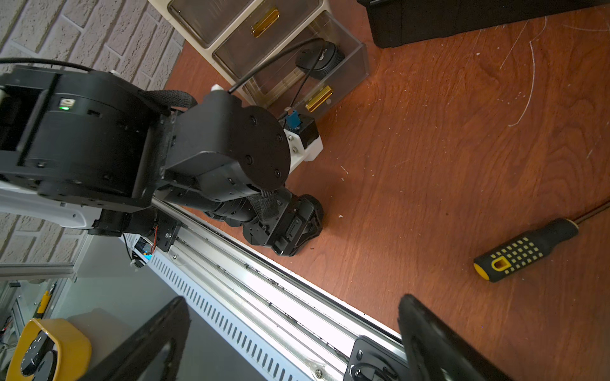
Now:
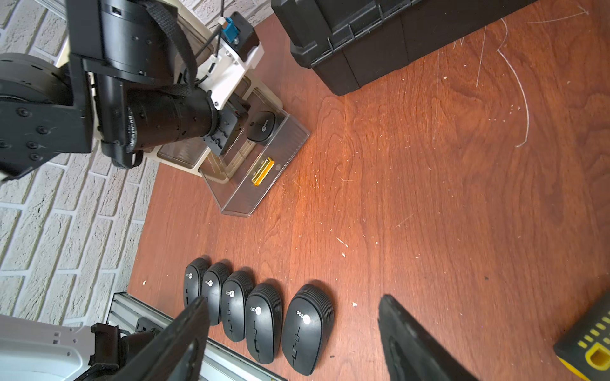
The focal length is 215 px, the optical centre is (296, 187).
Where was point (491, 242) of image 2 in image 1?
[460, 190]
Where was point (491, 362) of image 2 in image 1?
[428, 266]
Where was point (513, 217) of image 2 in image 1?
[483, 177]
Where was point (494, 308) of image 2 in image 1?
[444, 234]
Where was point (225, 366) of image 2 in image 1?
[219, 243]
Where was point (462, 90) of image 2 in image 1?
[486, 69]
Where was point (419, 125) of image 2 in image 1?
[440, 89]
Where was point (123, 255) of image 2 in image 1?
hidden
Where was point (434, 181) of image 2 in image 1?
[436, 138]
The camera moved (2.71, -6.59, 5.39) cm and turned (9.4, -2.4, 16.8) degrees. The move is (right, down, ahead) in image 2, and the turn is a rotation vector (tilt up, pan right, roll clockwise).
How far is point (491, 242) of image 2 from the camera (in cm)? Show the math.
In image 1: (460, 190)
Lens distortion: small
Without the rotation = (460, 190) rotated by (-9.4, 2.4, -16.8) degrees = (473, 175)
Shift in y = 175 − 242 = -67 px
Pixels from centre = 175 − 187 = -12 px
Depth = (focal length × move down − pixels from centre × move ahead) / shift = (215 × (-6.59) − (-12) × 5.39) / (-67) = (-1416.85 − (-64.68)) / (-67) = -1352.17 / (-67) = 20.2 cm
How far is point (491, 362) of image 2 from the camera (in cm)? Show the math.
In image 1: (428, 266)
Lens distortion: small, but non-square pixels can throw off triangulation
Estimated depth ≈ 19.2 cm
